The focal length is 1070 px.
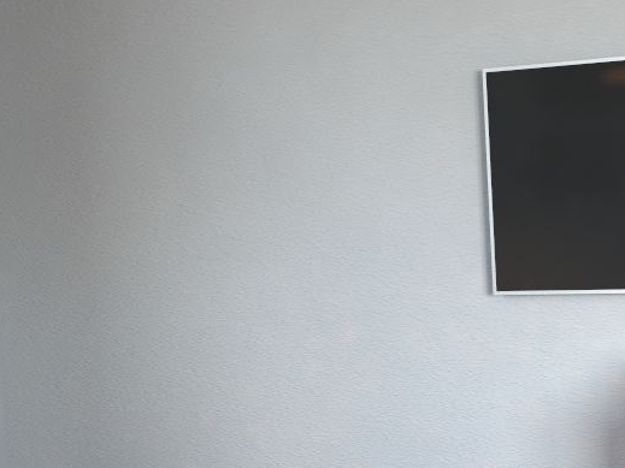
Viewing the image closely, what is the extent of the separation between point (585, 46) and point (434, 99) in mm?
410

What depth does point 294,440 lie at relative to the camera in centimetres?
317

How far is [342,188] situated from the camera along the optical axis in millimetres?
3070

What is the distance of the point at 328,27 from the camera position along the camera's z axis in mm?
3044

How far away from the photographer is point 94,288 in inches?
130

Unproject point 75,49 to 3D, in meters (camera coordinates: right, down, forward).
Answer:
(-0.74, -0.57, 3.26)

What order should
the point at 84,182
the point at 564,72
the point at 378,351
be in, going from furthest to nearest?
the point at 84,182 → the point at 378,351 → the point at 564,72

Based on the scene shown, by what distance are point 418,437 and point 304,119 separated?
959mm

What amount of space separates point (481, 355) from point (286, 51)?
102 cm

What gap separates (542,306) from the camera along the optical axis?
295 cm

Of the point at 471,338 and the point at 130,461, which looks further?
the point at 130,461

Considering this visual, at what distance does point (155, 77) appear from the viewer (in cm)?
319

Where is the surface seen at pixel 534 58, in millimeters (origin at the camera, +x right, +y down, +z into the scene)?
(583, -467, 2906)

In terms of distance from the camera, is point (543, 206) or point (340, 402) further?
point (340, 402)

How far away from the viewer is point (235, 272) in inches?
125

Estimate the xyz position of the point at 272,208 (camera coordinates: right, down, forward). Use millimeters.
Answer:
(-117, -74, 3132)

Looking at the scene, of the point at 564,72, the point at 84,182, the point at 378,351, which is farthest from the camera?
the point at 84,182

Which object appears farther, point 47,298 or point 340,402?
point 47,298

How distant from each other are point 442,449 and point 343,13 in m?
1.26

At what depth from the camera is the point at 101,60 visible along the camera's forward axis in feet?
10.6

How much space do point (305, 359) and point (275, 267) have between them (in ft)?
0.92

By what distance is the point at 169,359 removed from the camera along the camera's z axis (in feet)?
10.7

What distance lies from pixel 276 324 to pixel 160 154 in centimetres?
62
